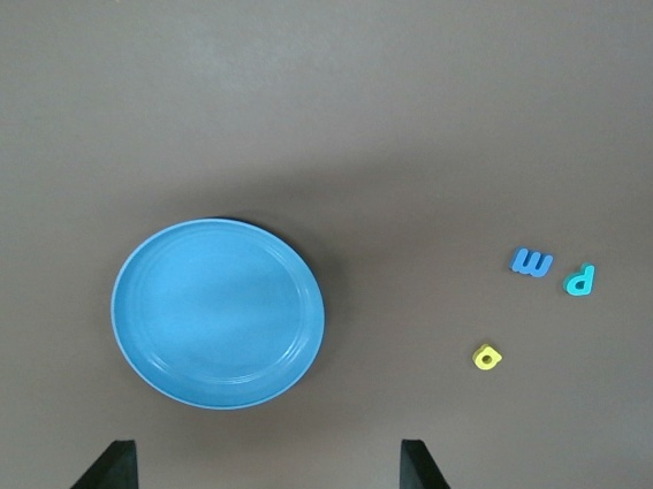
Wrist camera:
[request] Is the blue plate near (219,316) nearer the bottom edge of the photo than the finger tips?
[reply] No.
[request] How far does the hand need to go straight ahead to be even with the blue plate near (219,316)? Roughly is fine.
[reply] 0.27 metres.
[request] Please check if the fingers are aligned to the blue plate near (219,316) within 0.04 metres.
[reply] No.
